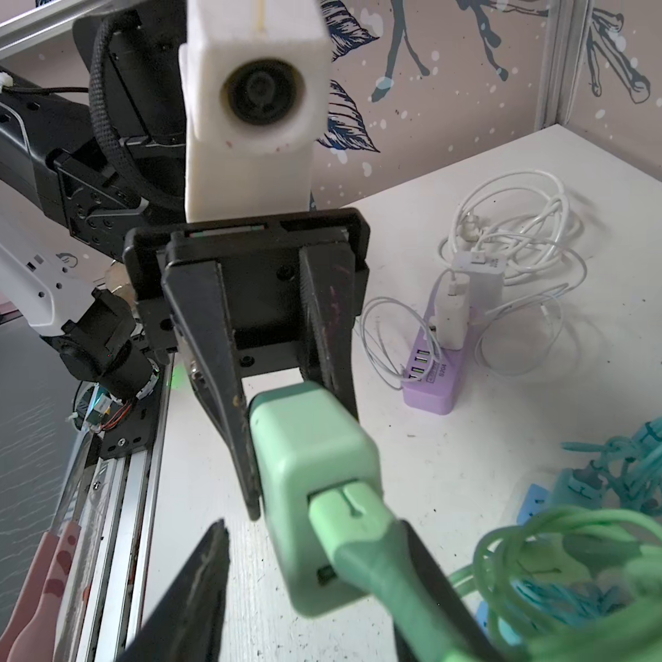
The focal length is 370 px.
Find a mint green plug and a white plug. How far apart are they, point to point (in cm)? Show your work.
Mint green plug: pixel (316, 451), depth ~ 8.1 cm
White plug: pixel (452, 293), depth ~ 35.3 cm
Gap in the image plane ~ 14.6 cm
Depth gap = 35.3 - 8.1 = 27.2 cm
Straight-line distance = sqrt(gap in the image plane**2 + depth gap**2) = sqrt(14.6**2 + 27.2**2) = 30.9 cm
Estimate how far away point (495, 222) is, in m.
0.531
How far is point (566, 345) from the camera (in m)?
0.385
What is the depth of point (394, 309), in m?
0.486
